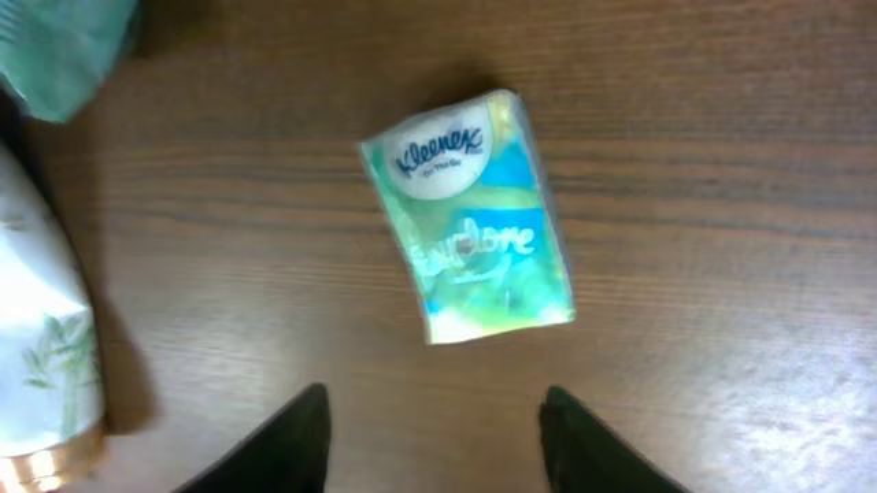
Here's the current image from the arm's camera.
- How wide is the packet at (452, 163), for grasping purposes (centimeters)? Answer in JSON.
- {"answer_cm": 5}
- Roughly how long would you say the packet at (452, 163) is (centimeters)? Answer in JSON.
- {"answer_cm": 7}
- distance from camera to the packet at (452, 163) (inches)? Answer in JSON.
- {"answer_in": 5}
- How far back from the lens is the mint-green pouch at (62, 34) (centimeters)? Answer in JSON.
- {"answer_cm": 16}
